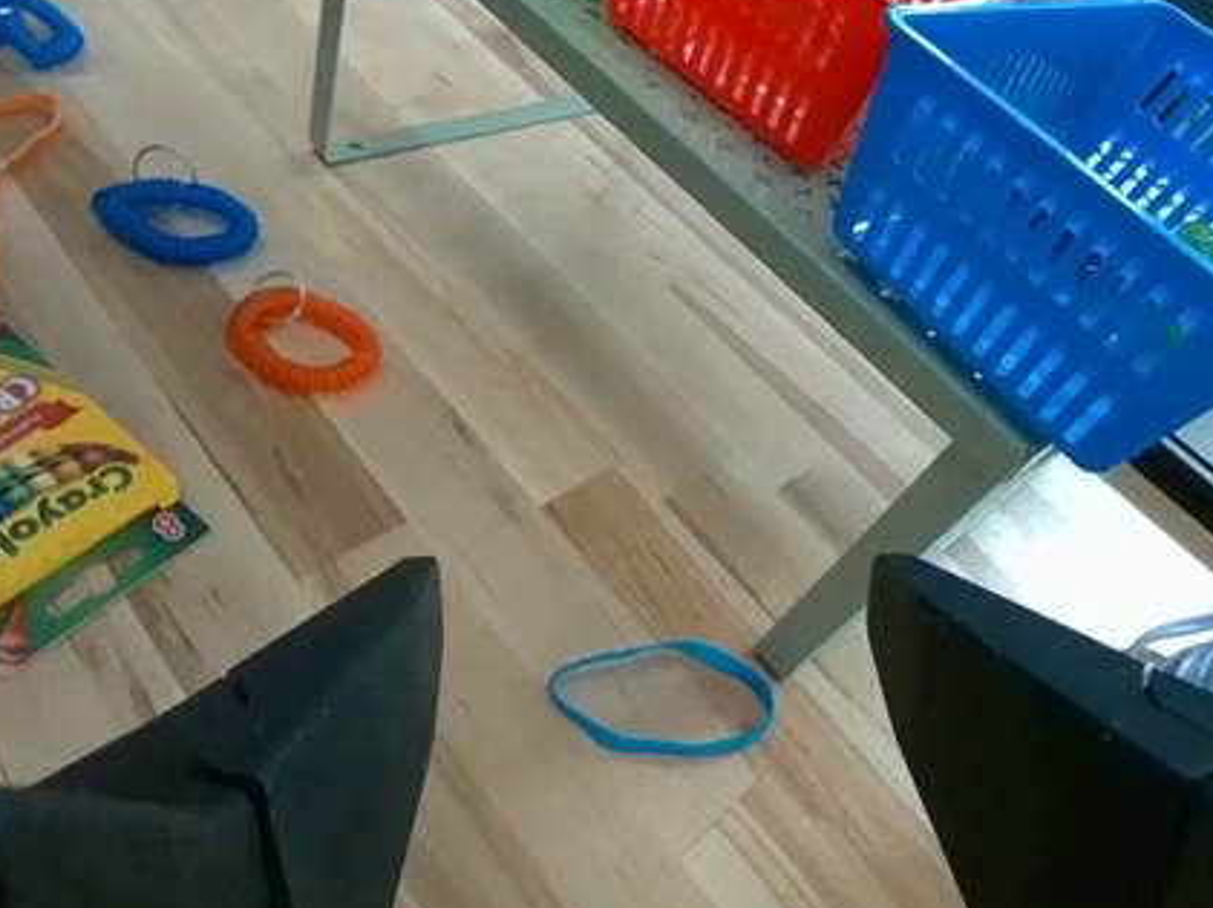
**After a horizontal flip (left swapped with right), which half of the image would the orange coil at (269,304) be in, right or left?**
right

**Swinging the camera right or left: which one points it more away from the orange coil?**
right

